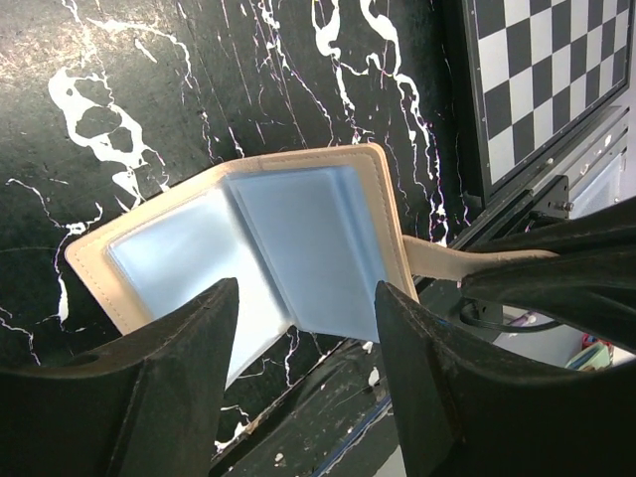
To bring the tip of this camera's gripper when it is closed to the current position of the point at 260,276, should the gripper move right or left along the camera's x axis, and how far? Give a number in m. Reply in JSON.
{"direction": "left", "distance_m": 0.024}

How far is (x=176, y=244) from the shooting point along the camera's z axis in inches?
6.85

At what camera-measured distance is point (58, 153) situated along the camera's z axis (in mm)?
148

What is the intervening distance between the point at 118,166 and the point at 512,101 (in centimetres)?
28.7

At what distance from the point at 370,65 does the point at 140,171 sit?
14.9 cm

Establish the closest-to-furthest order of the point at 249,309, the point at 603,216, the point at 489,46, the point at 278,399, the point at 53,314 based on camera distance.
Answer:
the point at 603,216, the point at 53,314, the point at 249,309, the point at 278,399, the point at 489,46

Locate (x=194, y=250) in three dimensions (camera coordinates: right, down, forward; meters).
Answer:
(-0.054, 0.004, 0.179)

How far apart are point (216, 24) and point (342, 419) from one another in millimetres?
266

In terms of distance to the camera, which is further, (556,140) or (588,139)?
(588,139)

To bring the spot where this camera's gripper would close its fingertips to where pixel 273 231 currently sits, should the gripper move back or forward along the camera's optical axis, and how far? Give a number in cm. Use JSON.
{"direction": "forward", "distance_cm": 3.7}

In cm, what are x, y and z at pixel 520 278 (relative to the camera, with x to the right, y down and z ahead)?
(6.9, 1.2, 12.6)

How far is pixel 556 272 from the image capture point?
11.9cm

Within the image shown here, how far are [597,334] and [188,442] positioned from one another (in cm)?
13.9

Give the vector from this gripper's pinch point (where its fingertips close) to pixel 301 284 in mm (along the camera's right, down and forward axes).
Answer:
(-3, 4, 47)

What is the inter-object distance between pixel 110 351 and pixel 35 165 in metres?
0.104

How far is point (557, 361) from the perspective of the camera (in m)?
0.538

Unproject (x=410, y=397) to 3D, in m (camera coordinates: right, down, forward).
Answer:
(0.025, 0.039, 0.097)

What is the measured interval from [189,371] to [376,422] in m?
0.258

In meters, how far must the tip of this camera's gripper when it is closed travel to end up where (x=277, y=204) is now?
0.045

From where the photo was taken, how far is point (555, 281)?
12.0cm

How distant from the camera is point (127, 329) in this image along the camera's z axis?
17.0 centimetres

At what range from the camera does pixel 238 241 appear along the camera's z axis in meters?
0.195

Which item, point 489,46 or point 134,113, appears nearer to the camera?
point 134,113

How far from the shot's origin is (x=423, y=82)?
26.6 cm

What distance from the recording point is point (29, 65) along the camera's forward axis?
0.452 ft

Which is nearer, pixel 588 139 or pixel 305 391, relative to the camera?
pixel 305 391

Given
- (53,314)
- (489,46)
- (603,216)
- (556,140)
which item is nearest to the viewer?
(603,216)
